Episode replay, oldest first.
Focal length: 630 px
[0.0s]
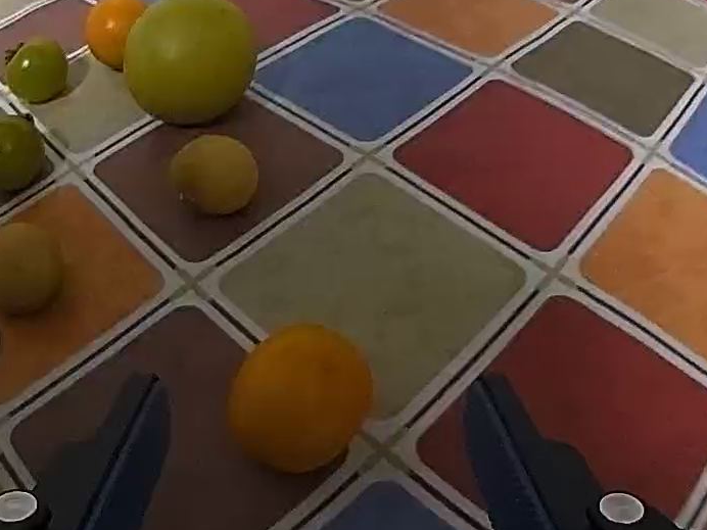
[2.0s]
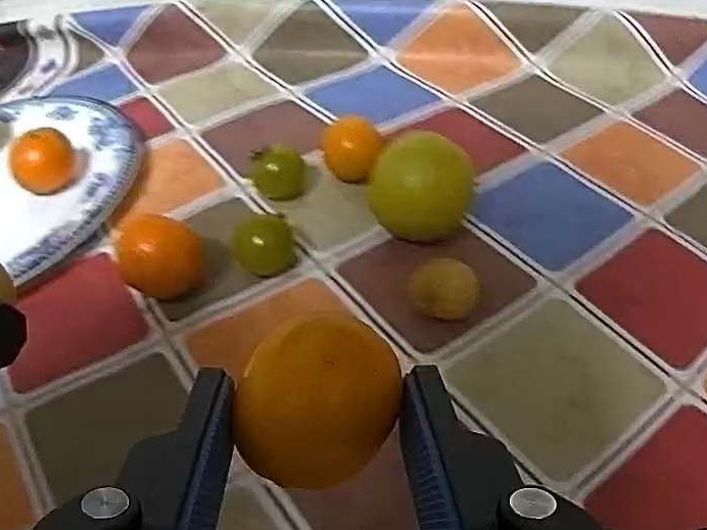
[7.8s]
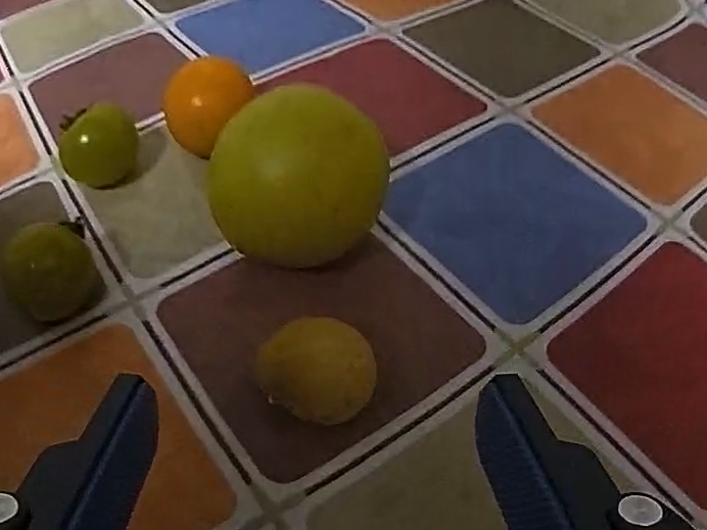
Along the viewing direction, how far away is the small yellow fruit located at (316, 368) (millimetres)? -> 138
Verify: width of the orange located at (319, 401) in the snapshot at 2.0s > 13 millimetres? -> yes
